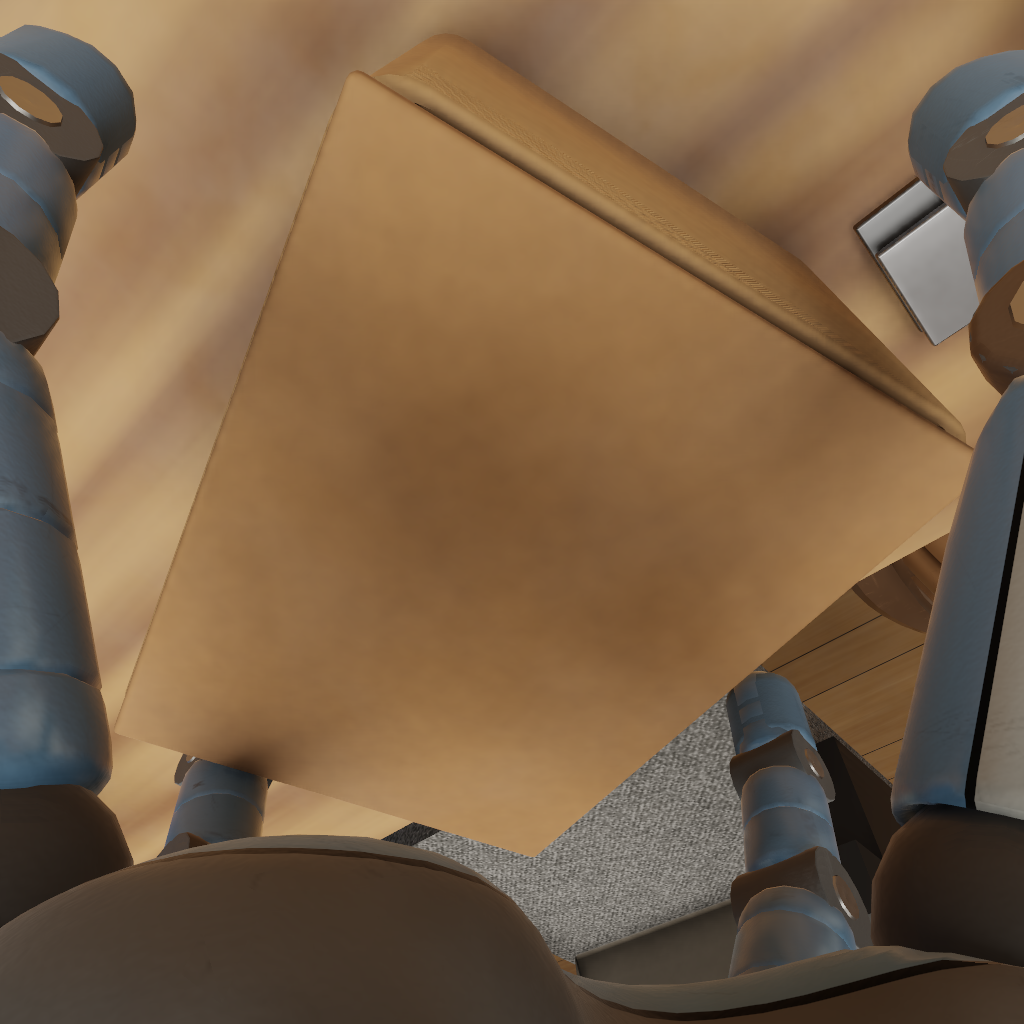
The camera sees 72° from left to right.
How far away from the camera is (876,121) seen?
0.569 feet

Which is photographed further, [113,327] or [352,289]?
[113,327]

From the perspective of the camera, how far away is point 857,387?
4.40 inches

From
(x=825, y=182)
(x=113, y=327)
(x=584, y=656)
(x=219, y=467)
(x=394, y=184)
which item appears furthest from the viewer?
(x=113, y=327)

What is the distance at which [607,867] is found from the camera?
0.864 metres

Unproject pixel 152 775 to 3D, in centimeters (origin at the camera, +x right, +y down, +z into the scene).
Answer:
(-17.8, 13.0, 35.0)

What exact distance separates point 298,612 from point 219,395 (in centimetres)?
10.8

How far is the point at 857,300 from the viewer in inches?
7.90

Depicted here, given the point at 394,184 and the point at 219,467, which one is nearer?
the point at 394,184

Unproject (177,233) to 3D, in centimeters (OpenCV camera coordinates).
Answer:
(-9.1, -7.6, 19.2)

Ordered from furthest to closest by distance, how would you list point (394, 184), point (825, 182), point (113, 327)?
point (113, 327) → point (825, 182) → point (394, 184)

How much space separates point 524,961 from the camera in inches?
1.30

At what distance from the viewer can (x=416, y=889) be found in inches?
1.35

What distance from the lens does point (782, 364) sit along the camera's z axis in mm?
109

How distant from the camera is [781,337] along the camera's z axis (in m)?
0.107

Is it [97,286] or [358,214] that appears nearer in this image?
[358,214]

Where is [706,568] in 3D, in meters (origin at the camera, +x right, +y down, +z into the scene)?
(0.037, 0.011, 0.135)

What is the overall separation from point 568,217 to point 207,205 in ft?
0.437

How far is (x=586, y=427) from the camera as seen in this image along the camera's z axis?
0.382 ft

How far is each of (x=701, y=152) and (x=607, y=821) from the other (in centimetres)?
76.6

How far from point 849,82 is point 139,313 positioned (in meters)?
0.198

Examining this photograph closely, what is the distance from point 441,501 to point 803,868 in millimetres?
111

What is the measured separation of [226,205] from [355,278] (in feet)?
0.365
